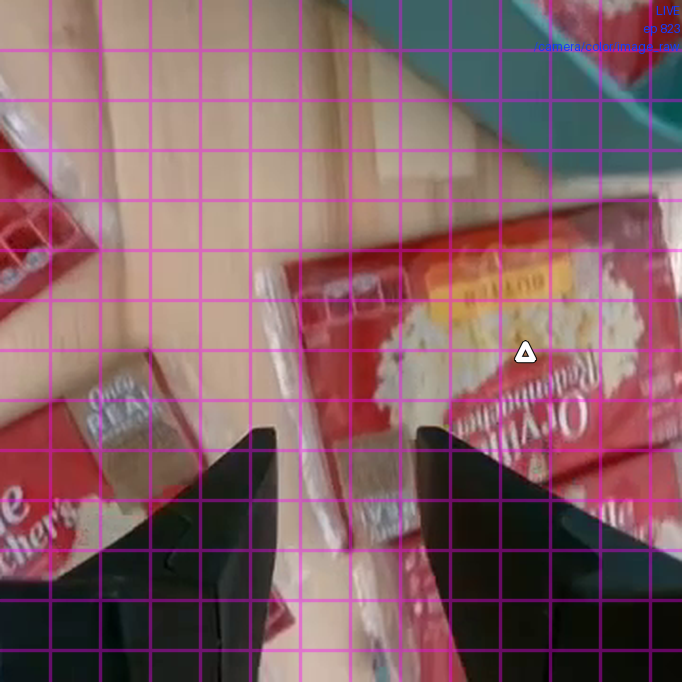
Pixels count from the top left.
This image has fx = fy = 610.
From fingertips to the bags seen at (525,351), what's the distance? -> I estimate 154 millimetres.
